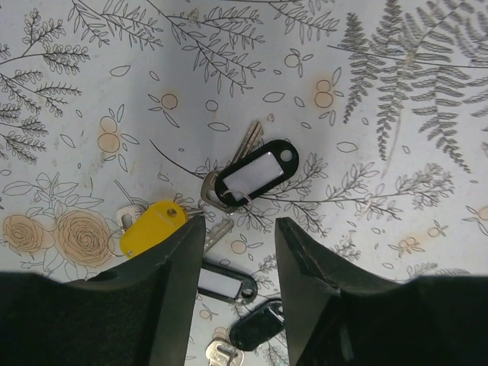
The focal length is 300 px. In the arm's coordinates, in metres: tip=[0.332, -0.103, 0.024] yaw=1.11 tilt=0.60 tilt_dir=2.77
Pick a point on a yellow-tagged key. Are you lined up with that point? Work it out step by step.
Yellow-tagged key: at (165, 216)
Going straight down, the gripper lands at: (240, 211)
Error right in the image ≈ -0.043 m
Error up in the image ≈ -0.003 m
Image right, in the arm's axes = (cos(yaw), sin(yaw)) = (cos(1.11), sin(1.11)) = (0.445, 0.896)
Image up, in the arm's axes = (-sin(yaw), cos(yaw)) = (-0.896, 0.445)
Move = error right · image right + error up · image up = -0.043 · (0.445, 0.896) + (-0.003) · (-0.896, 0.445) = (-0.016, -0.040) m
New position = tip + move = (0.332, -0.103) + (-0.016, -0.040) = (0.316, -0.143) m
Length of the move = √((-0.016)² + (-0.040)²) = 0.043 m
Lined up (within 0.02 m)? 0.043 ≥ 0.02, so no
